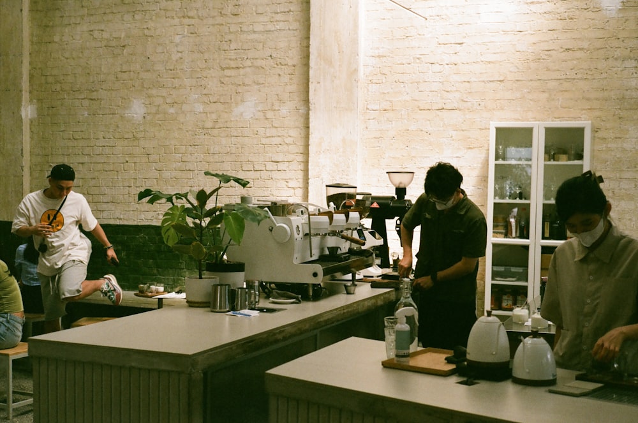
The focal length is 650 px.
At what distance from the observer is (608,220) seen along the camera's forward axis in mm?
2293

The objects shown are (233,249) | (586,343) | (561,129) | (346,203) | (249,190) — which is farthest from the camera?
(249,190)

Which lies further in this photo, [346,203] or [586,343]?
[346,203]

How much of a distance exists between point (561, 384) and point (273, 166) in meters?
4.74

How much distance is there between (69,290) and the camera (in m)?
5.21

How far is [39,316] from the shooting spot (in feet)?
18.1

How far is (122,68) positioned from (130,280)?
7.62 ft

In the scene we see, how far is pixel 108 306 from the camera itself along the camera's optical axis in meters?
6.55

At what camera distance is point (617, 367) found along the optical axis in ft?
7.12

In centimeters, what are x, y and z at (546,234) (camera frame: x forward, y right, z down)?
(559, 197, 20)

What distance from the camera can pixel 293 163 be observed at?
256 inches

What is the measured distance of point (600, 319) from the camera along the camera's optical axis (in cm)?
229

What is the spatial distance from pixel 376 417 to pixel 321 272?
1551mm

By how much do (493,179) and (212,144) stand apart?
2907mm

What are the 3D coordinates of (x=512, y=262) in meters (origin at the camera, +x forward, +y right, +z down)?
(5.70, 1.71, 0.45)

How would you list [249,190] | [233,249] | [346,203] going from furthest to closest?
[249,190], [346,203], [233,249]

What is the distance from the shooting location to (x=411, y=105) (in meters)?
6.30

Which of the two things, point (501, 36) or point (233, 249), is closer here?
point (233, 249)

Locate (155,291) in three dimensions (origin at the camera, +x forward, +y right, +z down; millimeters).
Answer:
(5914, -1500, 731)

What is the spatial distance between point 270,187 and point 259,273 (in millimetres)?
2994

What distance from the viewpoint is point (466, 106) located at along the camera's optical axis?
616cm

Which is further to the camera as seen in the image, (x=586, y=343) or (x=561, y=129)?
(x=561, y=129)

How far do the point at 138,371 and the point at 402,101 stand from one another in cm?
443
